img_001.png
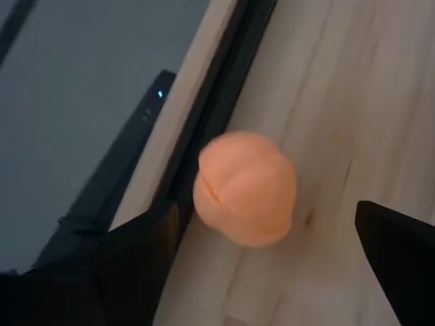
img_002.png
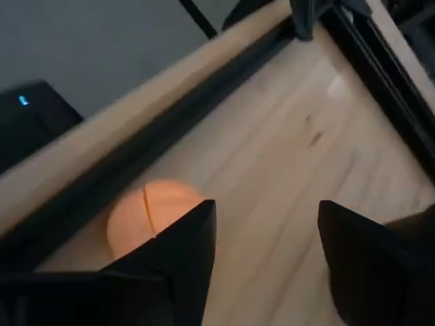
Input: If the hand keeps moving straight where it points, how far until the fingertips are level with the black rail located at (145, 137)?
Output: ~6.2 centimeters
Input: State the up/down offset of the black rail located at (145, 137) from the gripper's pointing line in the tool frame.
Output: up: 1.5 centimeters
